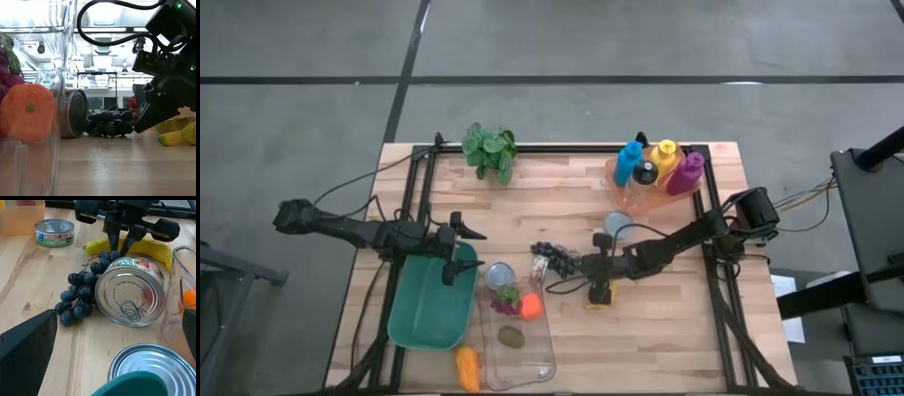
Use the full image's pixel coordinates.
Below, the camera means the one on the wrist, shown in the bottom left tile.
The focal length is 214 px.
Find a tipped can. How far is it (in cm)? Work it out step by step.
Location: (129, 291)
Edges: (94, 292), (164, 292)
Size in the image = 164 - 94 = 70 px
True size: about 8.2 cm
Distance = focal length * true size / size in the image = 214 * 8.2 / 70 = 25.1 cm
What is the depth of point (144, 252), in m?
0.449
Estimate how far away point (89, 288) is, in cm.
28.1
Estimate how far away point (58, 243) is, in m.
0.452
